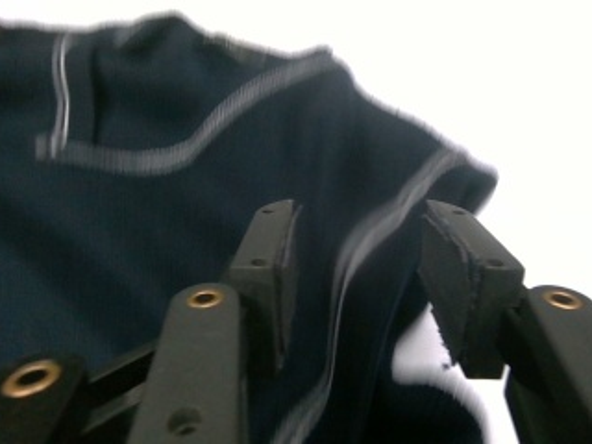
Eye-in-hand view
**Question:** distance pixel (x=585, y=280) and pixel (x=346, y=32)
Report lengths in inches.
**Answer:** It's about 9.1 inches.

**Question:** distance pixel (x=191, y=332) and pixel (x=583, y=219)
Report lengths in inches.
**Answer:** It's about 7.2 inches.

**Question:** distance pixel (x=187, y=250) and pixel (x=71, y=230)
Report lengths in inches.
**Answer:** It's about 2.1 inches.

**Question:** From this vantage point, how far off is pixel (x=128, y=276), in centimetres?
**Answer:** The depth is 17.1 centimetres.

